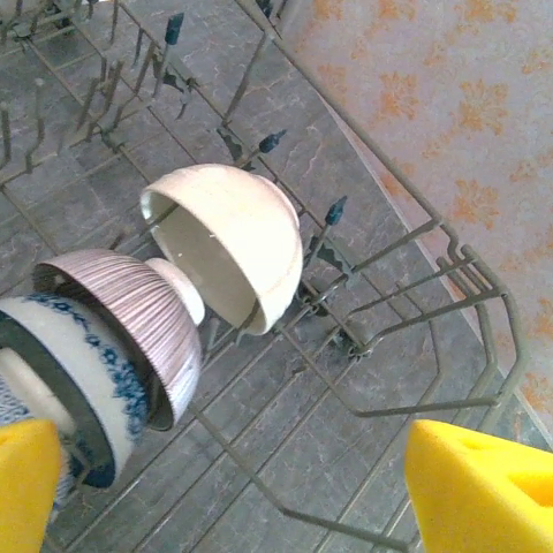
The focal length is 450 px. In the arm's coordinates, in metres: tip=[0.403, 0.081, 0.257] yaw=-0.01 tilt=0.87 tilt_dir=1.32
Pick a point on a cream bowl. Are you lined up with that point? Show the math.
Cream bowl: pixel (224, 224)
Going straight down, the gripper lands at: (139, 449)
Offset right in the picture: about 0.022 m
Offset up in the picture: about 0.104 m
Picture right, in the arm's axes = (cos(yaw), sin(yaw)) = (cos(-0.01), sin(-0.01)) = (1.000, -0.010)
Picture up, in the arm's axes = (-sin(yaw), cos(yaw)) = (0.010, 1.000)
Move = offset right * picture right + offset up * picture up = 0.022 * (1.000, -0.010) + 0.104 * (0.010, 1.000) = (0.023, 0.104) m
Target = tip + move = (0.403, 0.081) + (0.023, 0.104) = (0.426, 0.185) m
Distance to move = sqrt(0.023^2 + 0.104^2) = 0.107 m
Lined up (within 0.02 m)? 0.107 >= 0.02, so no
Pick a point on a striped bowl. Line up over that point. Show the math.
Striped bowl: pixel (116, 285)
Going straight down, the gripper lands at: (139, 449)
Offset right in the picture: about -0.027 m
Offset up in the picture: about 0.063 m
Picture right, in the arm's axes = (cos(yaw), sin(yaw)) = (cos(-0.01), sin(-0.01)) = (1.000, -0.010)
Picture up, in the arm's axes = (-sin(yaw), cos(yaw)) = (0.010, 1.000)
Move = offset right * picture right + offset up * picture up = -0.027 * (1.000, -0.010) + 0.063 * (0.010, 1.000) = (-0.026, 0.063) m
Target = tip + move = (0.403, 0.081) + (-0.026, 0.063) = (0.377, 0.144) m
Distance to move = sqrt((-0.026)^2 + 0.063^2) = 0.068 m
Lined up to begin with (within 0.02 m)? 0.068 >= 0.02, so no
